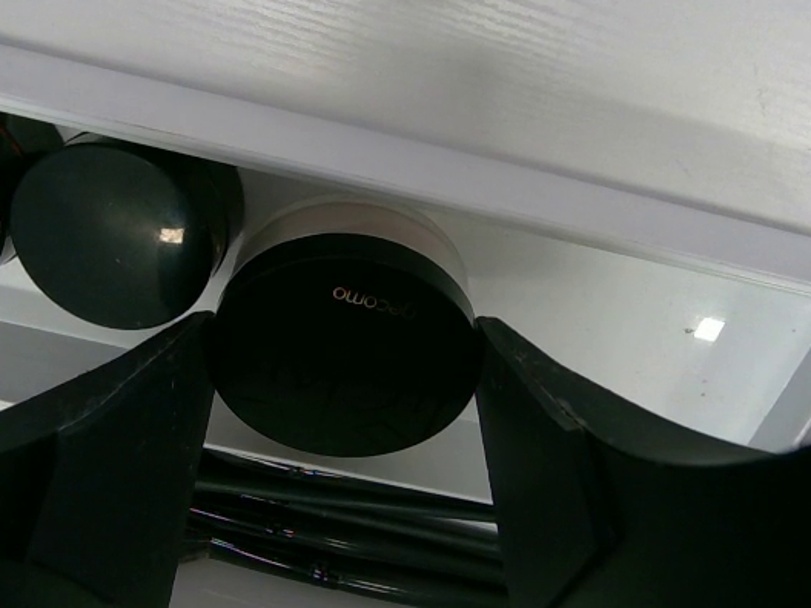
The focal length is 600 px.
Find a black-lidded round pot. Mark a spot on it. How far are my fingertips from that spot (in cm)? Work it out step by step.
Where the fingertips would meet: at (346, 327), depth ≈ 14.9 cm
Black-lidded round pot: at (346, 349), depth ≈ 13.7 cm
Forward = object depth − fingertip depth = 13.7 − 14.9 = -1.2 cm
Right of the fingertips ≈ 0.0 cm
Down from the fingertips ≈ 0.4 cm
Distance = √(forward² + right² + down²) = √((-1.2)² + 0.0² + 0.4²) = 1.3 cm
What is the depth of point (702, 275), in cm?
16.4
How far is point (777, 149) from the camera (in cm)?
15.3
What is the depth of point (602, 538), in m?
0.067
